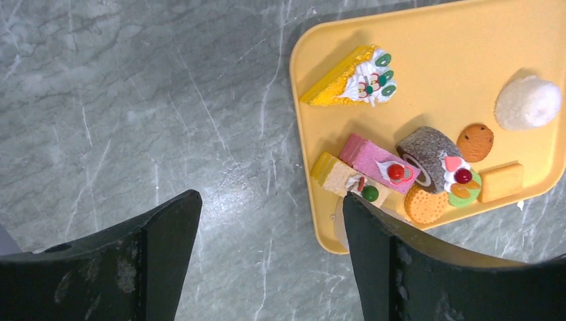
Input: To close the gap between the white round pastry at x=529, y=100 and the pink cake by moving only the white round pastry, which way should the arm slide it in the image, left or right?
a. right
b. left
Output: b
Input: Shifting my gaze from the pink cake to the white round pastry in this shot, do my eyes move left or right?
a. left
b. right
Output: b
Input: If this photo were rotated 180 degrees, would the yellow tray at x=464, y=45 end up left of centre?
a. no
b. yes
Output: b
